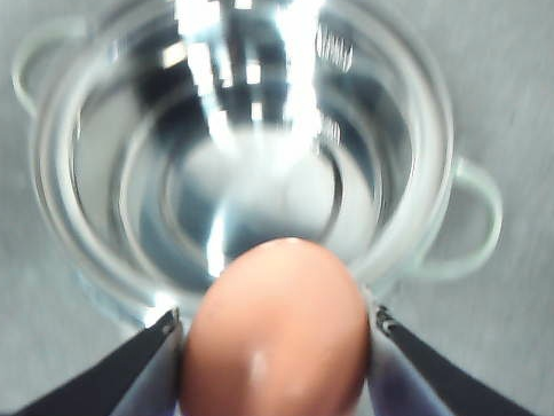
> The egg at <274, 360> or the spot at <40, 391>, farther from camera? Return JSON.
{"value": "spot at <40, 391>"}
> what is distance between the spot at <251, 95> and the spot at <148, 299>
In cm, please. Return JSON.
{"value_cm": 18.7}
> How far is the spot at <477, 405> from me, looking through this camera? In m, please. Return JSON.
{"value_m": 0.085}
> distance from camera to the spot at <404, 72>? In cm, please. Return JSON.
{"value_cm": 31.2}
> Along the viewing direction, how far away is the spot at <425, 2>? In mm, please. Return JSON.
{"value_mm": 489}
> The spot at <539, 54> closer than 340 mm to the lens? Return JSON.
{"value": false}
